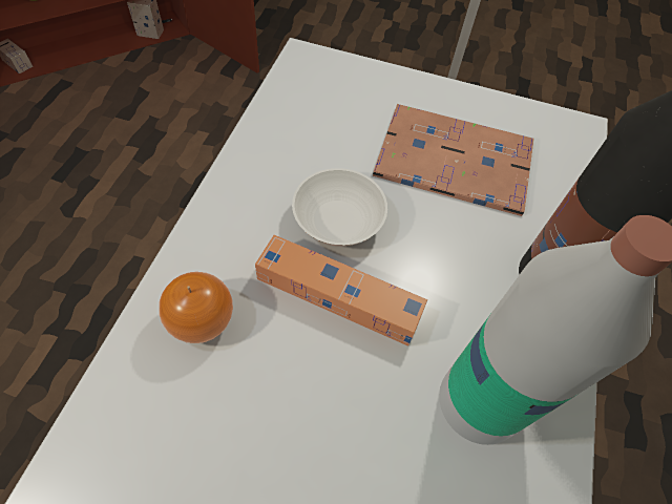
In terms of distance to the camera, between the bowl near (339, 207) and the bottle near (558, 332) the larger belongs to the bowl.
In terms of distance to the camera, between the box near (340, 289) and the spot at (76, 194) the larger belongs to the spot at (76, 194).
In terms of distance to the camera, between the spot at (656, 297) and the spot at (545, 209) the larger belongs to the spot at (656, 297).
